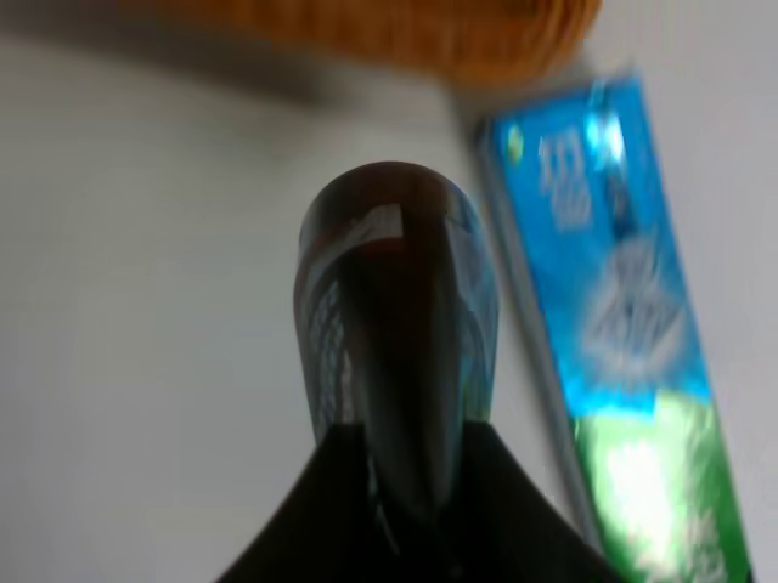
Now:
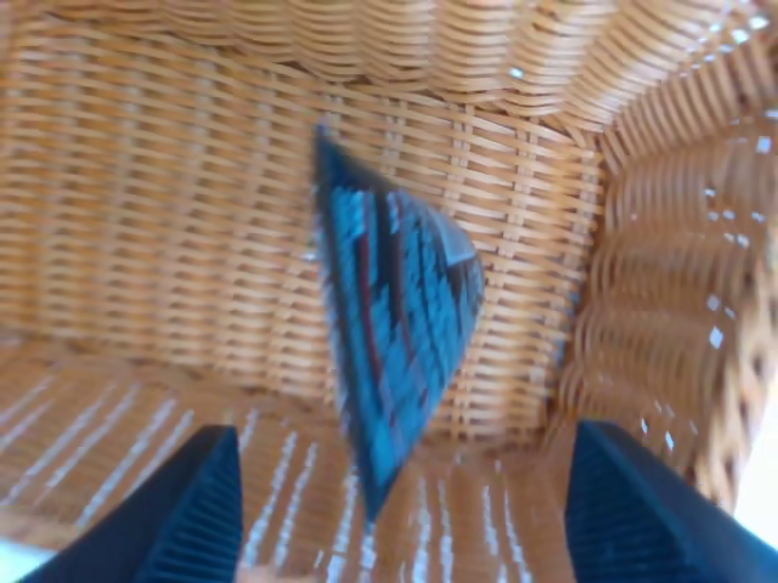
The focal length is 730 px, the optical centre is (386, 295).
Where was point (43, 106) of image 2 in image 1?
out of view
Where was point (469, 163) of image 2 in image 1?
out of view
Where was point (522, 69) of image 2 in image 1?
out of view
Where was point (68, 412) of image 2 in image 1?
out of view
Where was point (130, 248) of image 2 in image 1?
out of view
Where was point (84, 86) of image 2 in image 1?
out of view
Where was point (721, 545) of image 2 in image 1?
on the gripper
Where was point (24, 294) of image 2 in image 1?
out of view
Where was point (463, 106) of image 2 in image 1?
out of view
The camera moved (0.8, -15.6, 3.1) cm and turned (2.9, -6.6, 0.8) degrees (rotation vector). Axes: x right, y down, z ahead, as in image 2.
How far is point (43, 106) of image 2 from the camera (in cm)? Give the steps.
In image 1: out of view, so can't triangulate
Estimated depth ≈ 26.6 cm
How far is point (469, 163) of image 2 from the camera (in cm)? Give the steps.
In image 1: out of view, so can't triangulate
Estimated depth ≈ 25.4 cm
